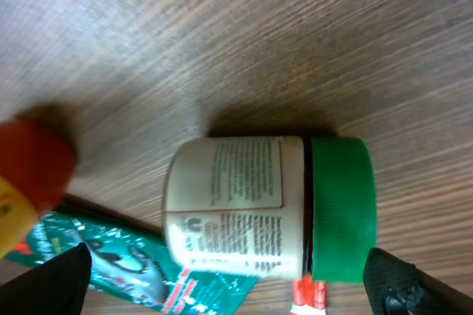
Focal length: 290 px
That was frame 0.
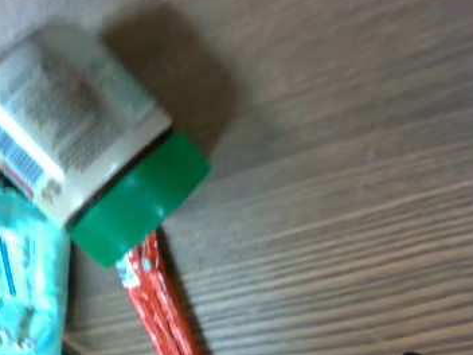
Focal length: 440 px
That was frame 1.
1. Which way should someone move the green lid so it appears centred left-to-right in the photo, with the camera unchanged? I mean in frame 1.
Right.
